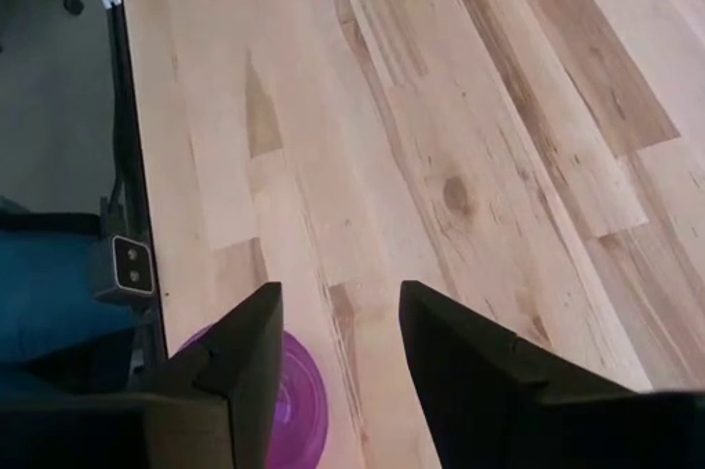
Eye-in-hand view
| fingertip move to the purple bowl near (295,385) | 0.019 m left, 0.168 m down, 0.167 m forward |
